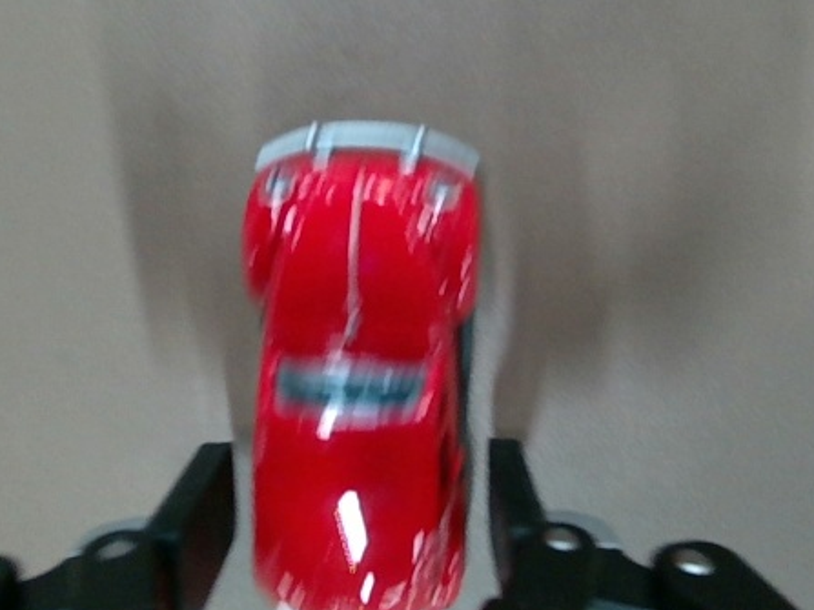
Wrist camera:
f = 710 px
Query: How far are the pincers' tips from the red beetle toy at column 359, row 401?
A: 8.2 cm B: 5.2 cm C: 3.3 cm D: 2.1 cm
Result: B
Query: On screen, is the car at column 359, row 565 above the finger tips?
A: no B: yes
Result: A
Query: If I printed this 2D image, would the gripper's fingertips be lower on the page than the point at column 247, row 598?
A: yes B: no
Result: B
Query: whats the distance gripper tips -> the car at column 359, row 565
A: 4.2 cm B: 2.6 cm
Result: A
